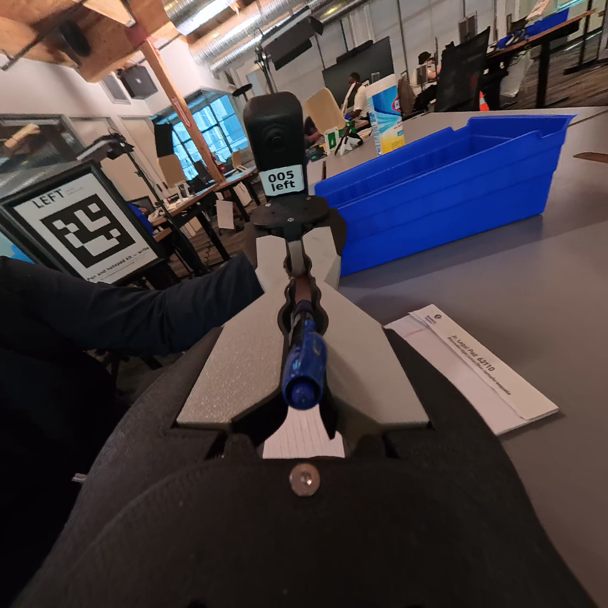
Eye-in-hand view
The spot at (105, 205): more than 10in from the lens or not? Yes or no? yes
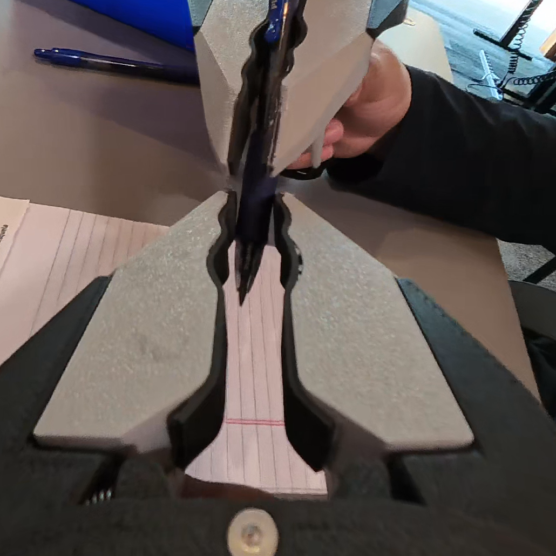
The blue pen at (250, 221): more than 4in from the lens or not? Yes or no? yes
